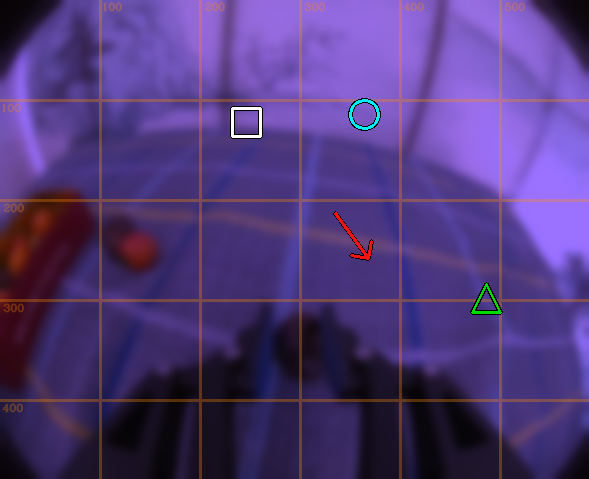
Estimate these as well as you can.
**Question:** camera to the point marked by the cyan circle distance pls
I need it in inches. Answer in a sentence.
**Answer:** Its depth is about 18.4 inches.

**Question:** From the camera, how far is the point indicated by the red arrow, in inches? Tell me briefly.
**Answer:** Looks like 7.8 inches.

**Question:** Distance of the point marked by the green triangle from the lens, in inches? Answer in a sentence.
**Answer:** The point marked by the green triangle sits about 6.9 inches away.

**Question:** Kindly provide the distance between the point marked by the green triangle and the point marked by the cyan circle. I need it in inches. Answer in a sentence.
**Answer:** I'd say 19.1 inches.

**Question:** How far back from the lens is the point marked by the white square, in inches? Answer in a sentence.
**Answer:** It's about 20.6 inches away.

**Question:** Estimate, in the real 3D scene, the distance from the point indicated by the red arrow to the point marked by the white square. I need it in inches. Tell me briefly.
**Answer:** About 20.1 inches apart.

